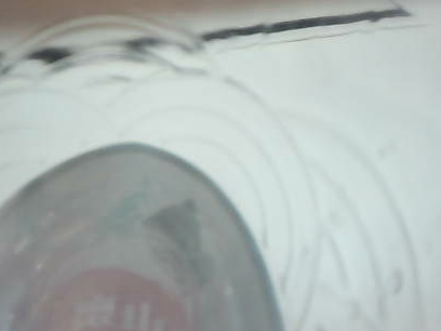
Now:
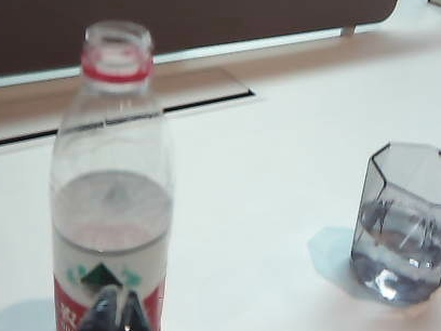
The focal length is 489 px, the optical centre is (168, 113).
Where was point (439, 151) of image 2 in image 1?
out of view
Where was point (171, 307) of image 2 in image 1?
out of view
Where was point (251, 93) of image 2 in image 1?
[402, 11]
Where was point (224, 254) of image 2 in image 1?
[376, 311]
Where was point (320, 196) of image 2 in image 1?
out of view
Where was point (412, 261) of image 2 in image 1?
out of view
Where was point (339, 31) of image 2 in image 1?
out of view
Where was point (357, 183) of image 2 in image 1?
out of view
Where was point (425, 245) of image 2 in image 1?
out of view
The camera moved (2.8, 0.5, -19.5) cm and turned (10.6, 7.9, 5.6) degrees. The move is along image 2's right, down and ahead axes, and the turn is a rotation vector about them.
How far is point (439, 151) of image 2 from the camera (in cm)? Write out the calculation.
Same point in image 1: out of view, so can't triangulate
Depth ≈ 38.2 cm
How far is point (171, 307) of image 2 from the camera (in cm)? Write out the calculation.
Same point in image 1: out of view, so can't triangulate
Depth ≈ 36.1 cm
